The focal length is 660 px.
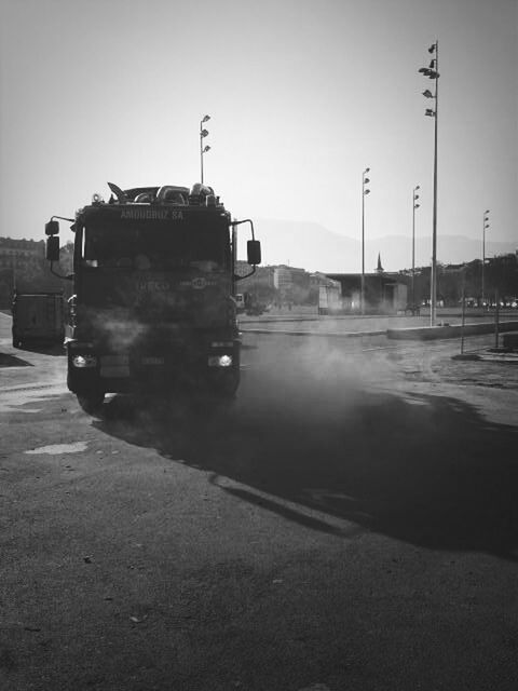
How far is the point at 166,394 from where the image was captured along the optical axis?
9.67 m

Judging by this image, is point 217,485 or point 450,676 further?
point 217,485

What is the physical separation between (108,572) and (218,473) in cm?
261

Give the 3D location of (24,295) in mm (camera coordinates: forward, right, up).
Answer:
(27812, -9914, 2120)

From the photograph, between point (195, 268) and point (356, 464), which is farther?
point (195, 268)

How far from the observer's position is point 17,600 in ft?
12.1

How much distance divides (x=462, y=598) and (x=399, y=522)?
4.56ft

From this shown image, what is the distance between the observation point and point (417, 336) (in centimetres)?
2973

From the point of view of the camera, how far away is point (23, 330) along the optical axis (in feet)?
90.1

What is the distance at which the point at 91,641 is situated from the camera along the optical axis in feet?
10.6

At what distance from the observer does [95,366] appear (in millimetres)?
9477

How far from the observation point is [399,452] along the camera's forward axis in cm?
760

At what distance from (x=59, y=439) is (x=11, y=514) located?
10.3 ft

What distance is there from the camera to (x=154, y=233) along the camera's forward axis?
33.1 feet

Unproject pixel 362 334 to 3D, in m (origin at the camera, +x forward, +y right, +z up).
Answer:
(31.17, 4.88, 0.54)

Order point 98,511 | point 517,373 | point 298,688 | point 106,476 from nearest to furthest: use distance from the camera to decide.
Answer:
point 298,688
point 98,511
point 106,476
point 517,373

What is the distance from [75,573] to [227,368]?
5754 millimetres

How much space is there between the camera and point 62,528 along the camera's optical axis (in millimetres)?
4965

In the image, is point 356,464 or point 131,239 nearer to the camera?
point 356,464

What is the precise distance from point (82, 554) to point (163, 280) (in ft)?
19.5

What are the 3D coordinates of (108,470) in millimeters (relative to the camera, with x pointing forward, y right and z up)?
(6820, -1559, -1291)

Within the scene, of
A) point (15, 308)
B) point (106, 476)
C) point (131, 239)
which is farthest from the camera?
point (15, 308)

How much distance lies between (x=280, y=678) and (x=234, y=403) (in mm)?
8661
